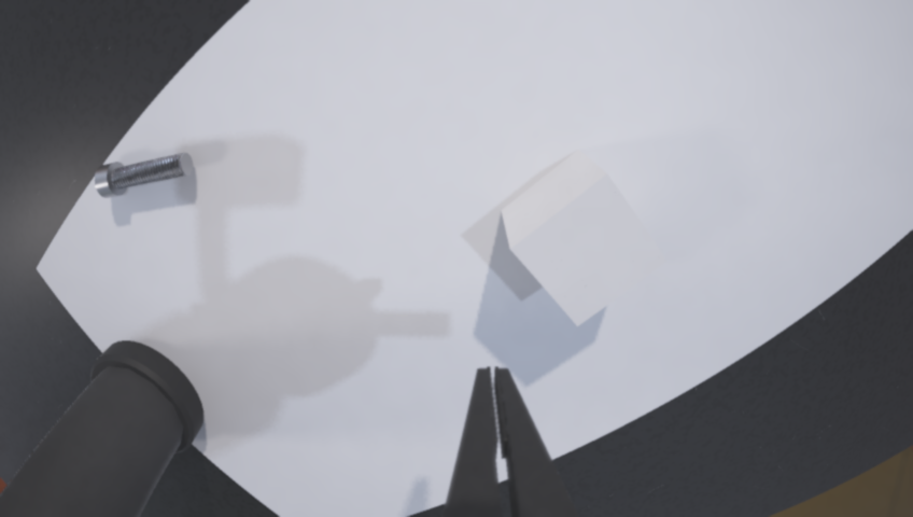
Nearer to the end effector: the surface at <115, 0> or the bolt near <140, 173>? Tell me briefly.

the bolt near <140, 173>

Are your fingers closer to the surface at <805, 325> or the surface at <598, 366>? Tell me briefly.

Nearer: the surface at <598, 366>

